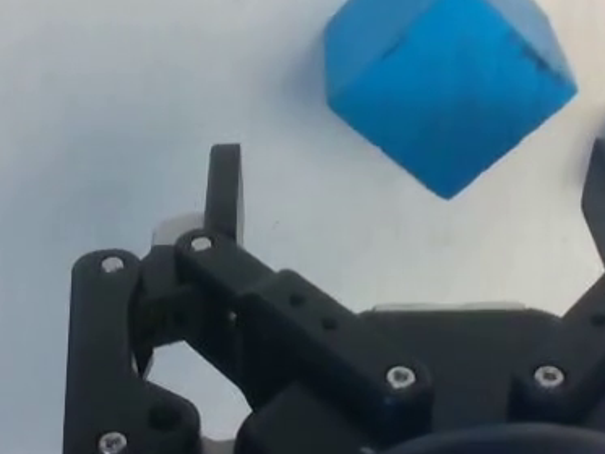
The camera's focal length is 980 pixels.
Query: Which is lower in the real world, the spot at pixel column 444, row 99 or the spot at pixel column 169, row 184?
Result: spot at pixel column 169, row 184
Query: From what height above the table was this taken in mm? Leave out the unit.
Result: 298
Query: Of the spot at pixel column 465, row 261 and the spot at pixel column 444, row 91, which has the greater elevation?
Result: spot at pixel column 444, row 91
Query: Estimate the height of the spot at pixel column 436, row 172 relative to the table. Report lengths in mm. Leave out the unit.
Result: 54
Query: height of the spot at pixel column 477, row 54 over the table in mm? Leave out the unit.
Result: 55
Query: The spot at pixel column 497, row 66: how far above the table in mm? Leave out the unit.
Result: 55
